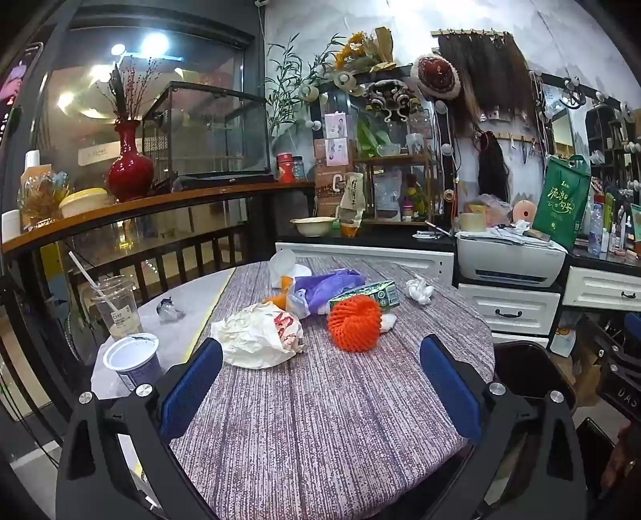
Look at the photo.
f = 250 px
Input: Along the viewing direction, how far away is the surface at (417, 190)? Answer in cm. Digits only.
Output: 103.0
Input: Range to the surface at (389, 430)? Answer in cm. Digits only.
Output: 19.9
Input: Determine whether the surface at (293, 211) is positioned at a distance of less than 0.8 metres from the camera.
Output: No
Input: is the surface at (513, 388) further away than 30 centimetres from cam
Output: Yes
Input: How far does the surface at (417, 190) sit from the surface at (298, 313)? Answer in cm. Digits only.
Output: 91.3
